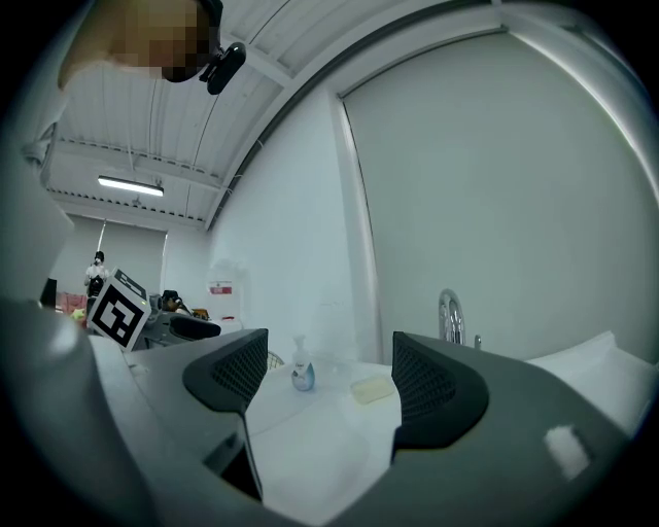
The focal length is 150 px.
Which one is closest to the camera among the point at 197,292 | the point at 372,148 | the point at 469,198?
the point at 469,198

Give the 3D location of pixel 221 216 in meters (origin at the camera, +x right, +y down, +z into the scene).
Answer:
(-1.890, -0.727, 2.337)

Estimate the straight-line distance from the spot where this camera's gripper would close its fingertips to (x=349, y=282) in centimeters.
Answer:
40.2

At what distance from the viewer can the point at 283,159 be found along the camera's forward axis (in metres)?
0.972

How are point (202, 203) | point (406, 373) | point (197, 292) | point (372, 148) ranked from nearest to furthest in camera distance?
point (406, 373), point (372, 148), point (202, 203), point (197, 292)

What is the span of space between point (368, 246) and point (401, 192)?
0.257 metres

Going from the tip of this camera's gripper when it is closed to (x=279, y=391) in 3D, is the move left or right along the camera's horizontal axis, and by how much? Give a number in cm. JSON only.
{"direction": "left", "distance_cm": 13.4}

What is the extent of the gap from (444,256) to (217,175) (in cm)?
289.7

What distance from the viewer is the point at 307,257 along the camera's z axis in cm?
65.3

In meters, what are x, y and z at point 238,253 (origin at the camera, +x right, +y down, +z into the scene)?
(-0.862, -0.044, 1.329)

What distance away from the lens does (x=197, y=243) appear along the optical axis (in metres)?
3.006

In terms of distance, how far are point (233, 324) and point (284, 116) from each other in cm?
193.1

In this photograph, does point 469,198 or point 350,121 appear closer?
point 469,198

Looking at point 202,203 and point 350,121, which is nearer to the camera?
point 350,121

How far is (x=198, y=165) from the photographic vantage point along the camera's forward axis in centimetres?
163.4

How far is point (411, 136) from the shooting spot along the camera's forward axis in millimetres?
551

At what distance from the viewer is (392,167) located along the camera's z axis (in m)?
0.601

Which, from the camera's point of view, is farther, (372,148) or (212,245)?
(212,245)

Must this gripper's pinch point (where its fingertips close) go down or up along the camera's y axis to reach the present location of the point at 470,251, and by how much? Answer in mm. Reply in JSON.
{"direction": "up", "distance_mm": 74}

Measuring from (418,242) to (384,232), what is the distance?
141 mm

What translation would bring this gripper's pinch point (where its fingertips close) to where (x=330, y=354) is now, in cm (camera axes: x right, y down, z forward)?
(0.5, 29.6, 40.4)

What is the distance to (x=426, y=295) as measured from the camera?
46.4cm

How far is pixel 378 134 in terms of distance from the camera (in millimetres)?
665

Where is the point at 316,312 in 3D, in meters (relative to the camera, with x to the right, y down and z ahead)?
(-0.054, 0.208, 0.580)

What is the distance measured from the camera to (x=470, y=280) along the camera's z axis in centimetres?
38.3

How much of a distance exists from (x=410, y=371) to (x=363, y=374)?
16.61 inches

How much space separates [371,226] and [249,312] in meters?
0.994
